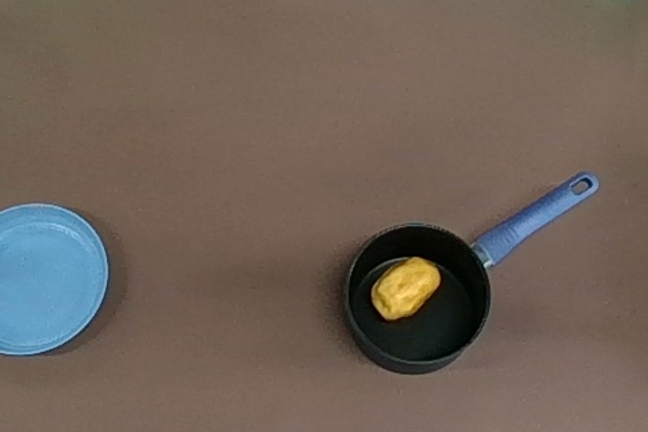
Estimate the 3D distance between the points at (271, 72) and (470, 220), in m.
0.341
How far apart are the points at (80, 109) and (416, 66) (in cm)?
46.5
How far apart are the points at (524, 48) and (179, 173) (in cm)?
50.9
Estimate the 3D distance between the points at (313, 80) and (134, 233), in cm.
32.3
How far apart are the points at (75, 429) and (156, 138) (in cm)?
39.9
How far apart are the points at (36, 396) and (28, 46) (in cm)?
49.8
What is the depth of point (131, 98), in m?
1.193
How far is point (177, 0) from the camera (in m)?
1.242
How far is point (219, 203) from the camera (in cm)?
114.4
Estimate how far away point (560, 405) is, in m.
1.057
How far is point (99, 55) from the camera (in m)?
1.213
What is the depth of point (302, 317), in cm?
109.4
